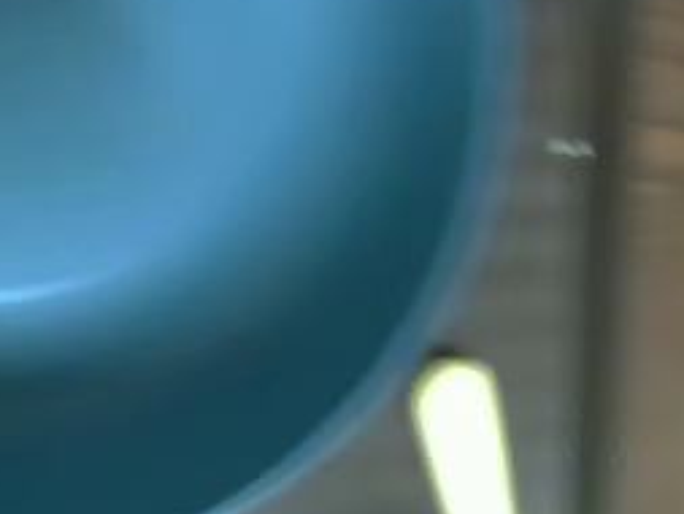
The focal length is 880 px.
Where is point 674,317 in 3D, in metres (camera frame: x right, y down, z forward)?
(0.130, 0.024, 0.337)

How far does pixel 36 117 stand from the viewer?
7.52 inches

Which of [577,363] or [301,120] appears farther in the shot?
[577,363]

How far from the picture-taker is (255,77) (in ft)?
0.707

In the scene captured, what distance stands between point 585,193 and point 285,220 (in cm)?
13.0

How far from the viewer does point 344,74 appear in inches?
8.43

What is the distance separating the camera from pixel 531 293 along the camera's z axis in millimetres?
286

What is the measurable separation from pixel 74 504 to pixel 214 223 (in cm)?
7.7

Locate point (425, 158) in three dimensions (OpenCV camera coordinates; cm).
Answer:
(2.0, -2.3, 20.3)

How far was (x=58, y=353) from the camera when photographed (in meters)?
0.191

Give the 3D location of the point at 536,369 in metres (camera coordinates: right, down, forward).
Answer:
(0.065, 0.037, 0.289)

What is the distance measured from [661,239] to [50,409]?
237mm

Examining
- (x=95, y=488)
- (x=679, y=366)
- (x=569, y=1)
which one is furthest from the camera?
(x=679, y=366)

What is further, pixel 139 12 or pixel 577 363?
pixel 577 363

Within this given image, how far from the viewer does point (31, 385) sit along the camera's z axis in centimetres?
18.4

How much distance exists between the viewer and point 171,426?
181mm

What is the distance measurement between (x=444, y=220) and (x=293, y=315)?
0.040m

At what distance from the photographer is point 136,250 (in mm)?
206

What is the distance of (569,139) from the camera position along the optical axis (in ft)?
0.954

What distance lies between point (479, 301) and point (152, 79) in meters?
0.123

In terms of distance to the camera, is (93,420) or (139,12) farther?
(139,12)

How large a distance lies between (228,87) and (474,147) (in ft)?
0.201

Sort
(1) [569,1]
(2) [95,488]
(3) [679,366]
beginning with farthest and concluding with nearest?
(3) [679,366], (1) [569,1], (2) [95,488]
